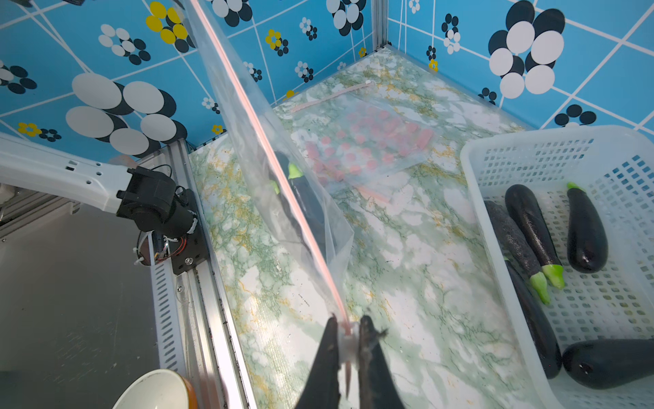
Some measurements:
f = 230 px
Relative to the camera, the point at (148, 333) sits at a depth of 41 centimetres.
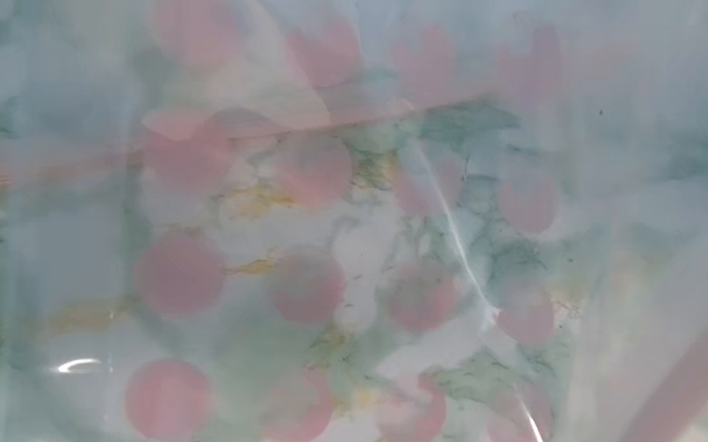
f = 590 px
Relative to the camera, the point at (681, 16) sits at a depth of 24 centimetres.
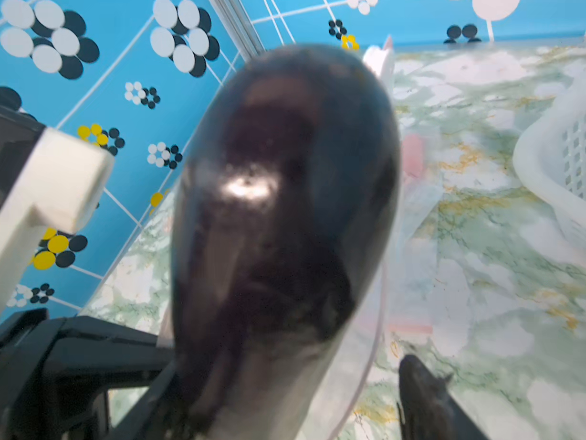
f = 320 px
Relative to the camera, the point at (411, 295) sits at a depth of 32 centimetres.
